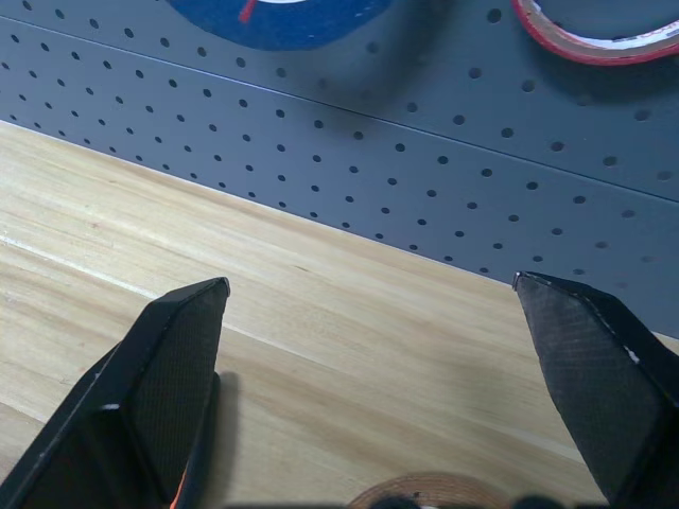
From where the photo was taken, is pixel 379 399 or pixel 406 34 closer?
pixel 406 34

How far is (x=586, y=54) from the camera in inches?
5.96

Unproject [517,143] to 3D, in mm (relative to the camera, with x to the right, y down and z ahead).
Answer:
(87, -53, 197)

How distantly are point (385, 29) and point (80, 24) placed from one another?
18.3 centimetres

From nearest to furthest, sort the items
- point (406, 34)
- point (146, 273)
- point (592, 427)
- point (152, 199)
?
point (592, 427), point (406, 34), point (146, 273), point (152, 199)

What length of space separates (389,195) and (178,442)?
0.20m

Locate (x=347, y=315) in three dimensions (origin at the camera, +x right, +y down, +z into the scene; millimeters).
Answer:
(8, 35, 243)

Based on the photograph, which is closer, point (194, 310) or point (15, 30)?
point (194, 310)

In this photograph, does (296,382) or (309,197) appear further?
(309,197)

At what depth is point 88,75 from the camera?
0.27 m

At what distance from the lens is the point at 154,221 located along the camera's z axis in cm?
27.8

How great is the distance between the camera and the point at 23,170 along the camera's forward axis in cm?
29.9

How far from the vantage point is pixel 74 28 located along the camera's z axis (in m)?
0.24

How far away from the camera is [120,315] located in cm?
23.0

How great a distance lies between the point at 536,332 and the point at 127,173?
0.984ft

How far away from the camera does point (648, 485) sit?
0.204 ft

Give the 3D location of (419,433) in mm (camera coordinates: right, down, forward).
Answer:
(42, 87, 203)

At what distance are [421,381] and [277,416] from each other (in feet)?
0.25

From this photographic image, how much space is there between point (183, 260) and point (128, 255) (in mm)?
34

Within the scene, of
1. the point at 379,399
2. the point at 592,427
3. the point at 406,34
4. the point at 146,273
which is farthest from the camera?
the point at 146,273

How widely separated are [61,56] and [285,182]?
6.41 inches

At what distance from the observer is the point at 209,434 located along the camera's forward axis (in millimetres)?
190

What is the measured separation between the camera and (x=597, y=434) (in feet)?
0.23
